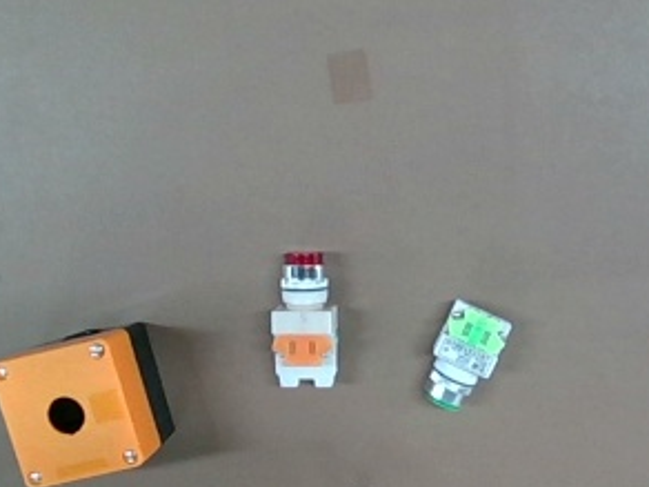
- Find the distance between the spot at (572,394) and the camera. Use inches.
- 20.9in
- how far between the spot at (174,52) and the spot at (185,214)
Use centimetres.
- 9.7cm
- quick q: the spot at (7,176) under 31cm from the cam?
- nope
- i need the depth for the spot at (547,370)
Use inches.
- 20.9in
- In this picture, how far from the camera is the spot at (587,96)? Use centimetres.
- 51.6cm
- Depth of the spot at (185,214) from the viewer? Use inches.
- 21.8in
